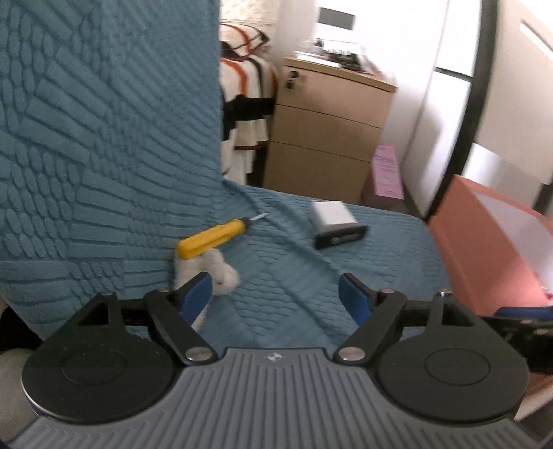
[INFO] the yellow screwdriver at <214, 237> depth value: 27.5 cm.
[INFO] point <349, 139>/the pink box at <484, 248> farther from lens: Point <349, 139>.
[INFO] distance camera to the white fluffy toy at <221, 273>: 23.7 cm.
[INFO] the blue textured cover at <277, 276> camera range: 29.4 cm.
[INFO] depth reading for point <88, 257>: 14.9 cm.
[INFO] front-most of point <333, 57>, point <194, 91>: Point <194, 91>.
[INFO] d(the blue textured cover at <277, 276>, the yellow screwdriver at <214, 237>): 8.4 cm.
